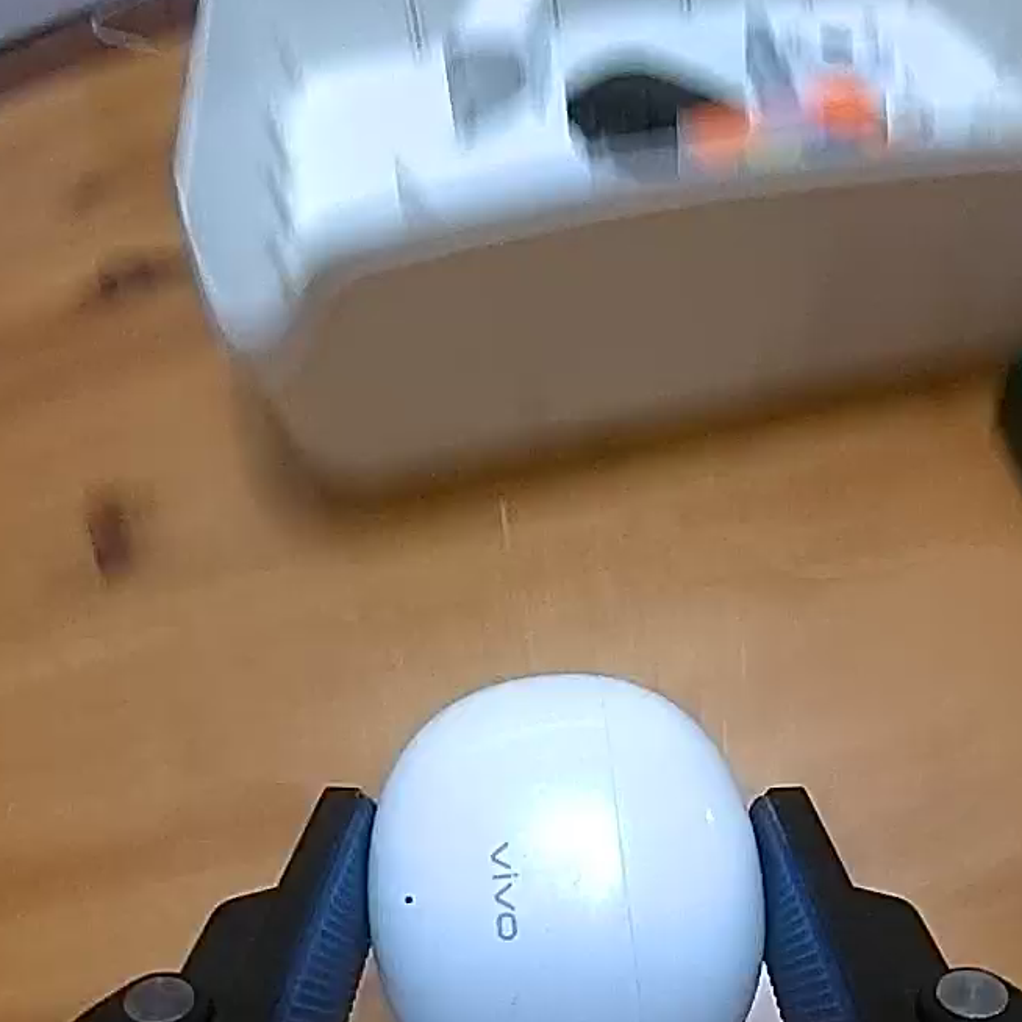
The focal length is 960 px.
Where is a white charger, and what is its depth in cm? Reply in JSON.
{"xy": [568, 880], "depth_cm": 9.3}
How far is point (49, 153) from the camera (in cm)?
33.6
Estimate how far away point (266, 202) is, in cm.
24.3
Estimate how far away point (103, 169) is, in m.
0.323
